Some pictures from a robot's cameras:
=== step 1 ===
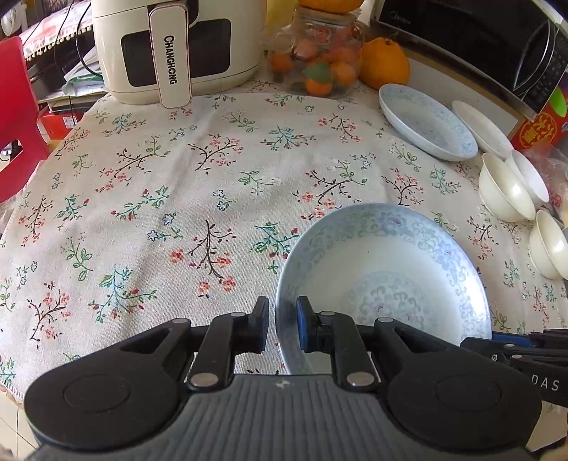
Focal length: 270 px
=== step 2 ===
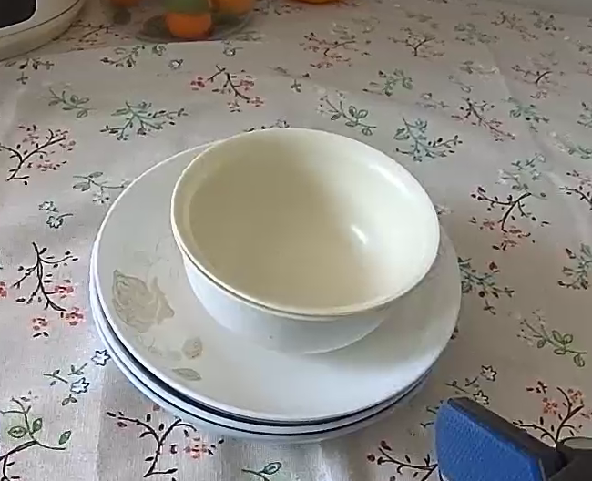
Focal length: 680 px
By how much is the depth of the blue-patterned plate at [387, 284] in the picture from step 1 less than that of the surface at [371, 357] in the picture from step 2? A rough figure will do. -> 4 inches
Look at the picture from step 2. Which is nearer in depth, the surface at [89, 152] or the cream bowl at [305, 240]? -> the cream bowl at [305, 240]
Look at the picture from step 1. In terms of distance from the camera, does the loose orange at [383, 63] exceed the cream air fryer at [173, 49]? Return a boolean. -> true
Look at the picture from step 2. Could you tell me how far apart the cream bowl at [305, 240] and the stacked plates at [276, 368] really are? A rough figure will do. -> 3 inches
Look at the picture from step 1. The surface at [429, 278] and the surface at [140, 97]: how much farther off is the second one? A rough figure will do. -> 3 inches
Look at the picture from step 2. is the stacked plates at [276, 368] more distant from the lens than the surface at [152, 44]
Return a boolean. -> false
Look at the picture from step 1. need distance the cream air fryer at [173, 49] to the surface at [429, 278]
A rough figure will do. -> 12 inches
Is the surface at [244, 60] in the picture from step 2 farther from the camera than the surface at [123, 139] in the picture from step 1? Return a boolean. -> true
